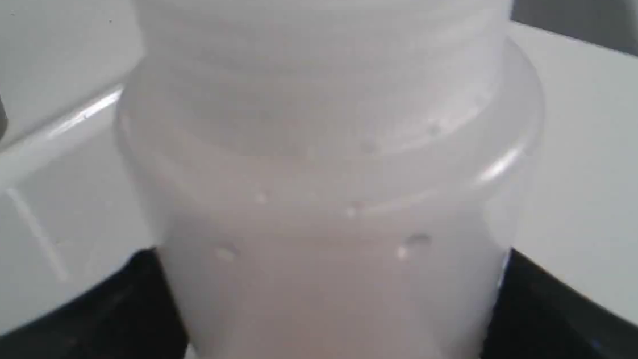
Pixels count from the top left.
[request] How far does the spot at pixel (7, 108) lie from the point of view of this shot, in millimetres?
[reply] Around 328 mm.
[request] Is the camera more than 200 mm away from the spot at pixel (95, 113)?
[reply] yes
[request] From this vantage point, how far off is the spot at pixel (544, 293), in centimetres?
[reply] Around 8.9 cm.
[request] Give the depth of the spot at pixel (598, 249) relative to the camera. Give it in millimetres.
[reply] Around 291 mm.
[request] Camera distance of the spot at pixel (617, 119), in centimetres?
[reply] I'd estimate 38.7 cm.
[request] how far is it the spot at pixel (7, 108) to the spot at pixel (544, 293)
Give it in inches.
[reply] It's about 13.5 in.
